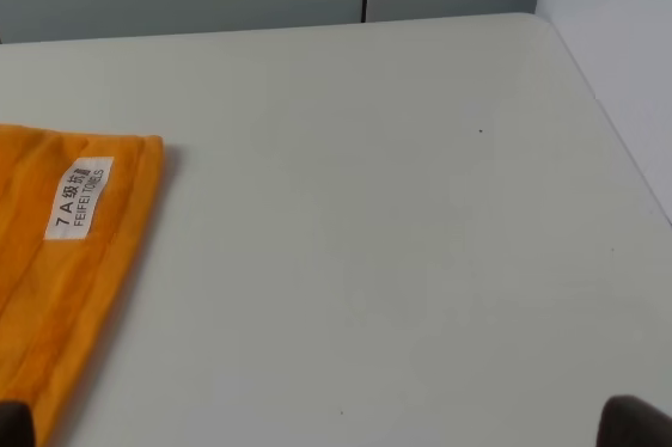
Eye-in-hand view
Prompt: Jaw opening for the label in centimetres? Just the number.
Response: 2.8

Prompt: Distance of the label from the lens in centimetres? Just the number.
Response: 46.9

